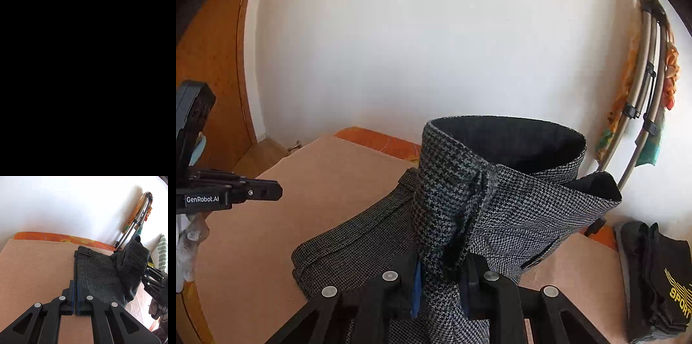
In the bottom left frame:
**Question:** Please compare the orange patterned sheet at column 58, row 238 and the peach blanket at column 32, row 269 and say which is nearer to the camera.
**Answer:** The peach blanket.

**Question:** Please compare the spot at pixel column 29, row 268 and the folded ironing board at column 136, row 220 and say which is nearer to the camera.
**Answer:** The spot at pixel column 29, row 268.

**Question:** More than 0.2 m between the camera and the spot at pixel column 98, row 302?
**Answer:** No.

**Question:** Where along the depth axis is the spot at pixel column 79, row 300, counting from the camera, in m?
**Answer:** ~0.077 m.

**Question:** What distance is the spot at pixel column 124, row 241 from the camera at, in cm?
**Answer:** ~44.6 cm.

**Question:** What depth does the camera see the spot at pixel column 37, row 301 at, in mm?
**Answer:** ~162 mm.

